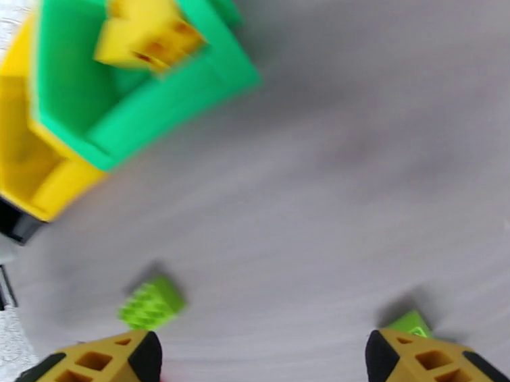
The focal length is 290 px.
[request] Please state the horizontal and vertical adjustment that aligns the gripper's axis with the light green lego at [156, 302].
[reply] 8.4 cm to the left; 6.2 cm down
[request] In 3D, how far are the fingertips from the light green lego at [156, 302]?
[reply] approximately 13.0 cm
